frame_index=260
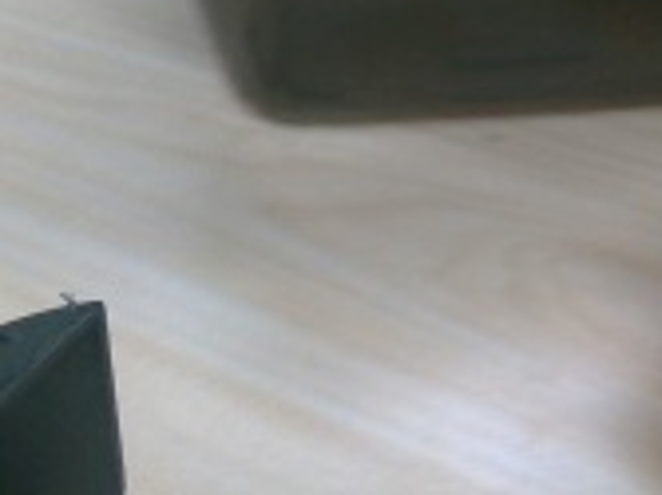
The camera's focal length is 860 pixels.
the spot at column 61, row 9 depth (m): 0.342
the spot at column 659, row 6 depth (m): 0.246
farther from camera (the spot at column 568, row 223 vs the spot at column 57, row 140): spot at column 57, row 140
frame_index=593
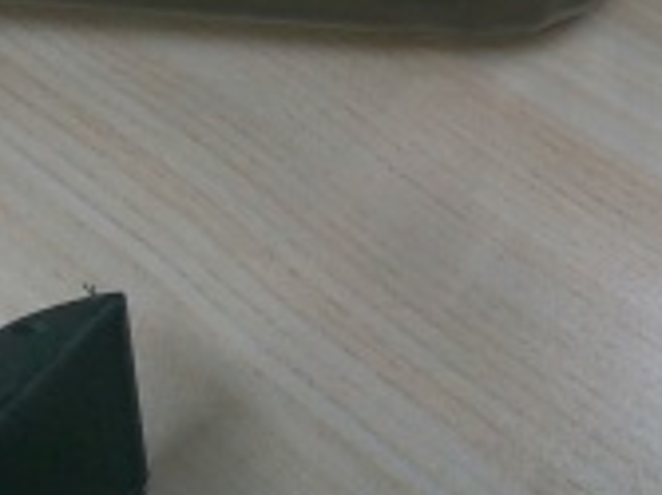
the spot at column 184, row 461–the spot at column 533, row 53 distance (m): 0.075
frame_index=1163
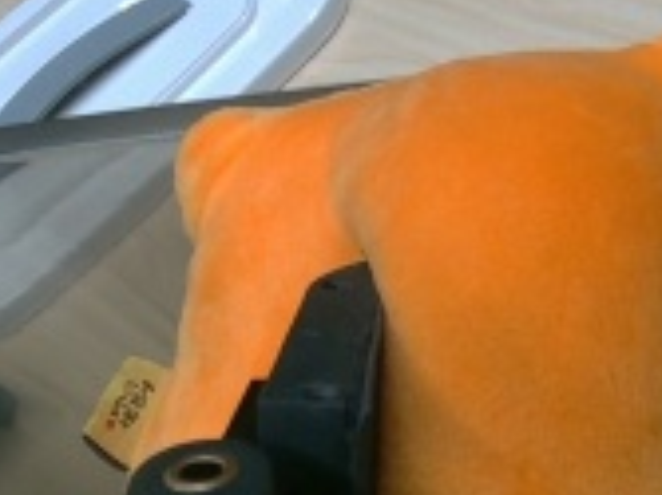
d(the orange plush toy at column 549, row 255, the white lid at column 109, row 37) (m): 0.380
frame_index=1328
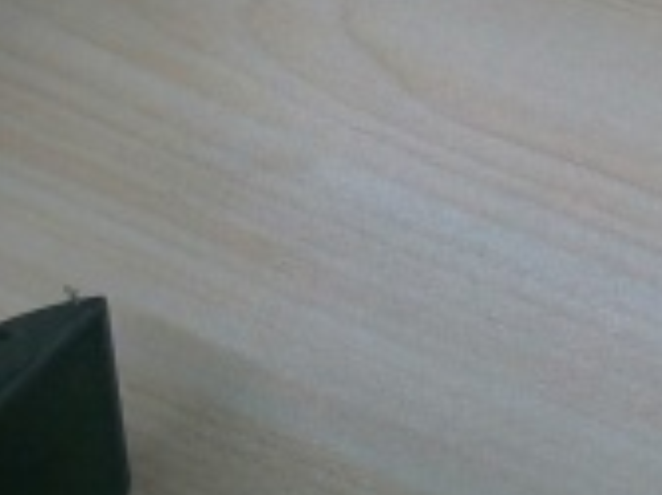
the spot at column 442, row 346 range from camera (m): 0.104
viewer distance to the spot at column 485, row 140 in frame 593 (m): 0.120
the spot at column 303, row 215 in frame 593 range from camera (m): 0.117
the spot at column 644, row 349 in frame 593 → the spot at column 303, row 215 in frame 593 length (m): 0.048
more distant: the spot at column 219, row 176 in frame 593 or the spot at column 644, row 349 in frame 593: spot at column 219, row 176 in frame 593
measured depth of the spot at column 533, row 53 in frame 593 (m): 0.126
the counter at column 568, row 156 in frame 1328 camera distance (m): 0.115
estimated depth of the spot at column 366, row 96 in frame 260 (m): 0.279
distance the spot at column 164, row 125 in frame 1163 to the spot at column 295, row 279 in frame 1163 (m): 0.094
